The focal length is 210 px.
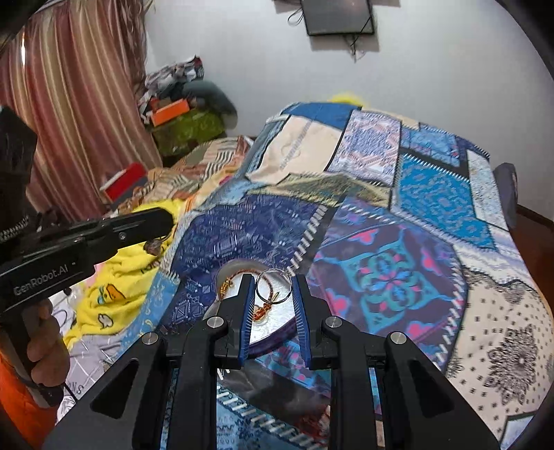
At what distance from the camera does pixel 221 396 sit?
0.150 meters

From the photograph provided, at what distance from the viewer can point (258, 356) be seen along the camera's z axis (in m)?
0.182

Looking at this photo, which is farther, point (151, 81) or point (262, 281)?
point (151, 81)

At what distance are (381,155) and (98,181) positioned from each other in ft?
6.131

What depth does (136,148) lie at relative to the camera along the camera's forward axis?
1.451 m

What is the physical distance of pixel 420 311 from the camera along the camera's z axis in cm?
16.8

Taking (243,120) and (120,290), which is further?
(243,120)

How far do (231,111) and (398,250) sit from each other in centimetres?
167.6

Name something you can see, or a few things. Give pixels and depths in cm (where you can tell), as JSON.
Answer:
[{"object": "silver ring", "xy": [273, 286]}, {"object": "dish", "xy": [277, 322], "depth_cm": 18.0}]

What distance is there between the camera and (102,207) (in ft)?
4.320

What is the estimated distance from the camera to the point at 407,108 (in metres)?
0.937

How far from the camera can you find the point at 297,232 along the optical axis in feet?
0.875

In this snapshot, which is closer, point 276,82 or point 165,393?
point 165,393

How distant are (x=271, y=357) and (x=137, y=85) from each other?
2.260 meters

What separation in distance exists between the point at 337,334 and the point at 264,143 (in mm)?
560

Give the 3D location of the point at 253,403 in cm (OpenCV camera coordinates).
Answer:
(-1.5, 15.9, 14.7)

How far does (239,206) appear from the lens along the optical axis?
324mm

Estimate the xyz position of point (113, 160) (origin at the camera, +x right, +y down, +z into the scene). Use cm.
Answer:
(-130.0, -57.2, 135.5)
